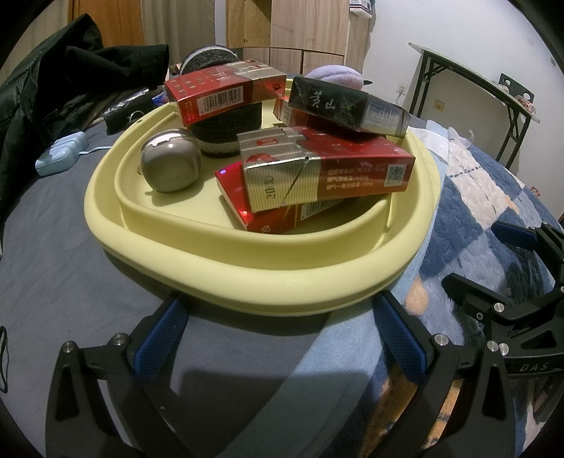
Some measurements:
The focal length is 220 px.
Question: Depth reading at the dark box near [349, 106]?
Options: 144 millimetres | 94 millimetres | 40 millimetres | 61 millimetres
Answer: 94 millimetres

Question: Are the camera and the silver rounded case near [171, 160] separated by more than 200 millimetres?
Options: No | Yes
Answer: No

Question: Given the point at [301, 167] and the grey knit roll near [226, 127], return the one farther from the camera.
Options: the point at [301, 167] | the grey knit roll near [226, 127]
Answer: the grey knit roll near [226, 127]

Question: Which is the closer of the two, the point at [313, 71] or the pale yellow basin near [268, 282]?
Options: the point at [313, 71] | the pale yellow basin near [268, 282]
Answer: the pale yellow basin near [268, 282]

